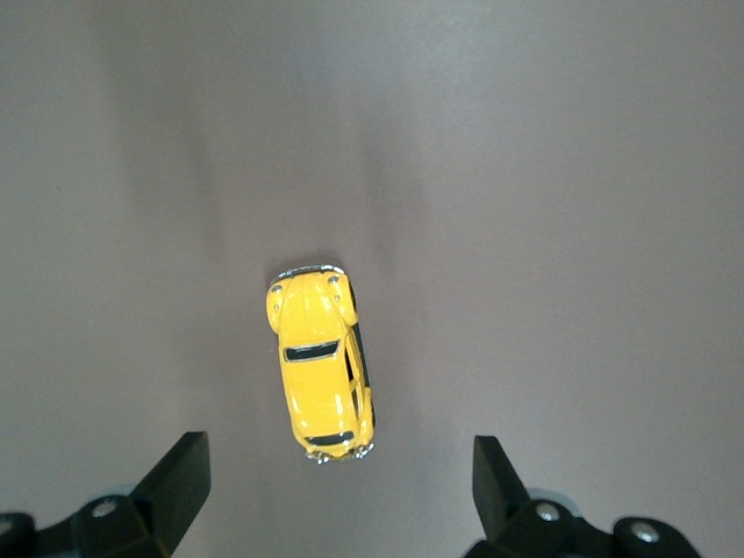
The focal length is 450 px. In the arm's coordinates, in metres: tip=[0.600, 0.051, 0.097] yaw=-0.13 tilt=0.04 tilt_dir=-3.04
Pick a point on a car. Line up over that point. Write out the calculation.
Car: pixel (322, 362)
Going straight down, the gripper lands at: (358, 374)
Error right in the picture ≈ -0.018 m
Error up in the picture ≈ 0.010 m
Picture right, in the arm's axes = (cos(yaw), sin(yaw)) = (cos(-0.13), sin(-0.13)) = (0.992, -0.130)
Picture up, in the arm's axes = (-sin(yaw), cos(yaw)) = (0.130, 0.992)
Move = error right × picture right + error up × picture up = -0.018 × (0.992, -0.130) + 0.010 × (0.130, 0.992) = (-0.017, 0.012) m
Goal = tip + move = (0.600, 0.051) + (-0.017, 0.012) = (0.583, 0.063) m
Distance to move = √((-0.017)² + 0.012²) = 0.021 m
Lined up already (within 0.02 m)? 0.021 ≥ 0.02, so no
